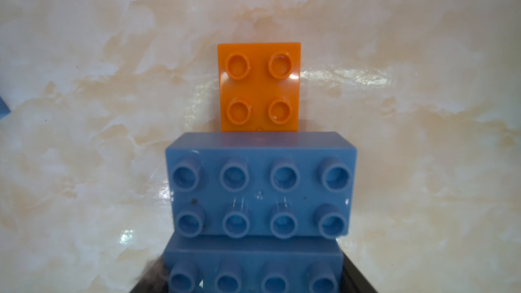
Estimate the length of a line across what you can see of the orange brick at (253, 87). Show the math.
Real size ≈ 3.1 cm
Edges: (219, 87), (299, 87)
Apparent size = 299 − 219 = 80 px
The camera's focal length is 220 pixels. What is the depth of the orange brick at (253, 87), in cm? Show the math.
Depth = focal length × real size ÷ apparent size = 220 × 3.1 ÷ 80 = 8.5 cm
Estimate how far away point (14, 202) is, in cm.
12.3
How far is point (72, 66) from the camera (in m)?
0.105
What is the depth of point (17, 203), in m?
0.123
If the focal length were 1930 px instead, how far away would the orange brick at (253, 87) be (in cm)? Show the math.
Depth = focal length × real size ÷ apparent size = 1930 × 3.1 ÷ 80 = 74.8 cm
